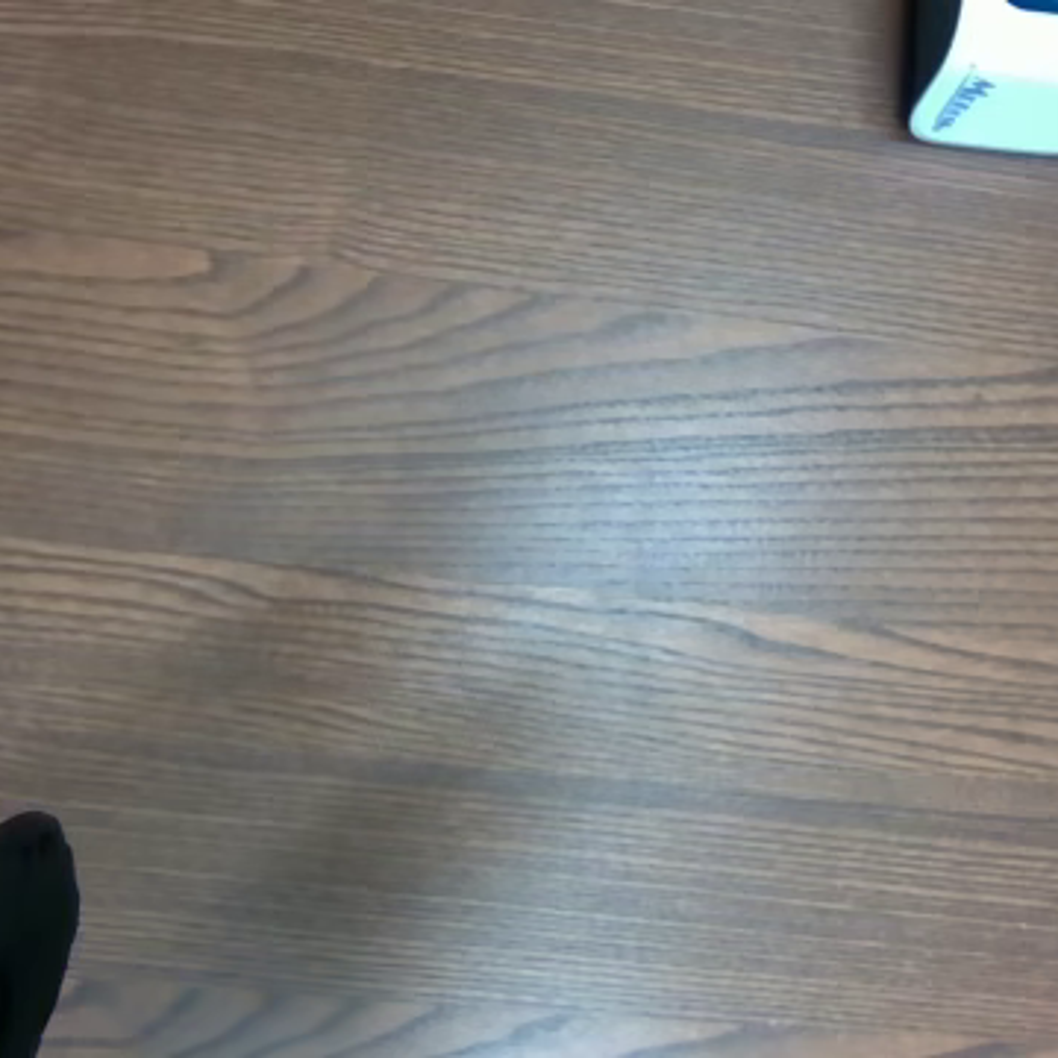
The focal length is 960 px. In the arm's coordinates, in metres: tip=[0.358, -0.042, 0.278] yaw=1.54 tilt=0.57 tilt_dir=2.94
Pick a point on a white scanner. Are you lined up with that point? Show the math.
White scanner: pixel (1041, 72)
Where the gripper would land: (477, 693)
Offset right in the picture: about 0.210 m
Offset up in the picture: about 0.241 m
Picture right, in the arm's axes = (cos(yaw), sin(yaw)) = (cos(1.54), sin(1.54)) = (0.031, 1.000)
Picture up, in the arm's axes = (-sin(yaw), cos(yaw)) = (-1.000, 0.031)
Move = offset right * picture right + offset up * picture up = 0.210 * (0.031, 1.000) + 0.241 * (-1.000, 0.031) = (-0.234, 0.217) m
New position = tip + move = (0.358, -0.042) + (-0.234, 0.217) = (0.124, 0.175) m
Distance to move = sqrt((-0.234)^2 + 0.217^2) = 0.319 m
Lined up (within 0.02 m)? 0.319 >= 0.02, so no
